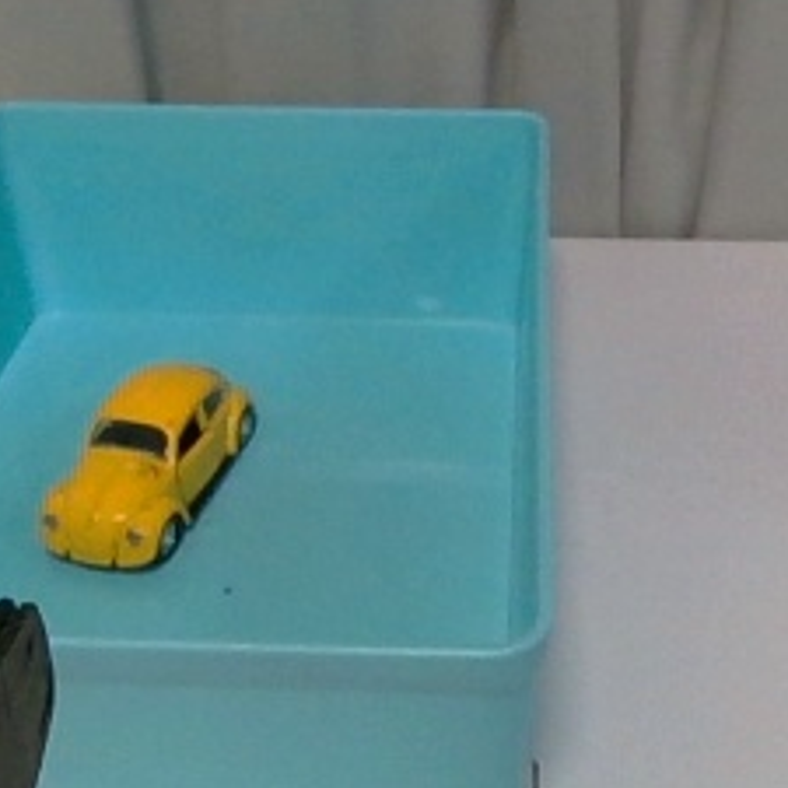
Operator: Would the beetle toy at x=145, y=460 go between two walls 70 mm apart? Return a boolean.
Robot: True
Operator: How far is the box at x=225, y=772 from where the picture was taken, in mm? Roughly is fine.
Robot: 345
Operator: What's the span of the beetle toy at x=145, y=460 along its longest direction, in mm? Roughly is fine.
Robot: 82
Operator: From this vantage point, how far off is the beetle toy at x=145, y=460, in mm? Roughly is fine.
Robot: 472
